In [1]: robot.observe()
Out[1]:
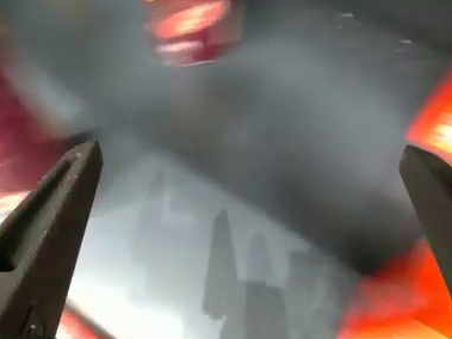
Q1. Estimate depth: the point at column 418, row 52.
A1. approx. 12.9 in

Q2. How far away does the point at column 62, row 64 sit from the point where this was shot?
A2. approx. 14.6 in

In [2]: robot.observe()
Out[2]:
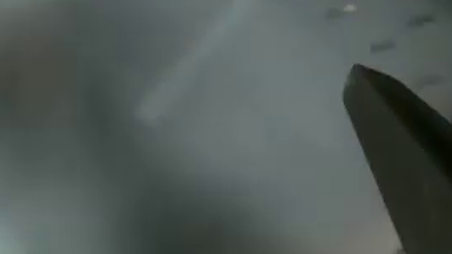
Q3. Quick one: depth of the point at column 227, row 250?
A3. approx. 9.4 in

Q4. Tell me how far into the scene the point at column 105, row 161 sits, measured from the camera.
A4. approx. 9.1 in

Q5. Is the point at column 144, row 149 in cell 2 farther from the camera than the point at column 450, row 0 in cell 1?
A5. no

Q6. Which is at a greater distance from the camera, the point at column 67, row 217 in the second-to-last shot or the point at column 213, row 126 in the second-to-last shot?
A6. the point at column 213, row 126 in the second-to-last shot

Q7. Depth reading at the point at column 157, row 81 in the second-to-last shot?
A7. approx. 14.2 in

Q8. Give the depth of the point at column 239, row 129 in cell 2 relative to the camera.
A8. approx. 10.3 in

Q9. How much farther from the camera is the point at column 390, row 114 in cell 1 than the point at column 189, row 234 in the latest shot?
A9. 4.2 in

